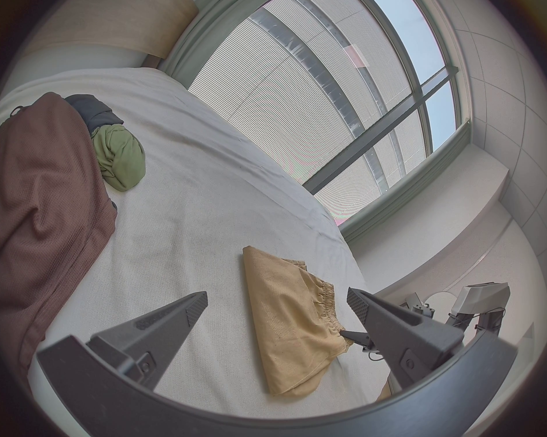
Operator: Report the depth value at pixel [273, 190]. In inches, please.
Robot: Looks like 25.4 in.
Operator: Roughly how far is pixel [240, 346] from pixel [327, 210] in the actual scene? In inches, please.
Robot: Around 62.3 in, point to point.
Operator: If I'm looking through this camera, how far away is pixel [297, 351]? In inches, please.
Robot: Approximately 7.4 in.
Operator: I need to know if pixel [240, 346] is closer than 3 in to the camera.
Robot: No
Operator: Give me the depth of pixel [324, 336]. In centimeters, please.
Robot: Depth: 23.8 cm.
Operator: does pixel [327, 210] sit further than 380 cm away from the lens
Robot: No
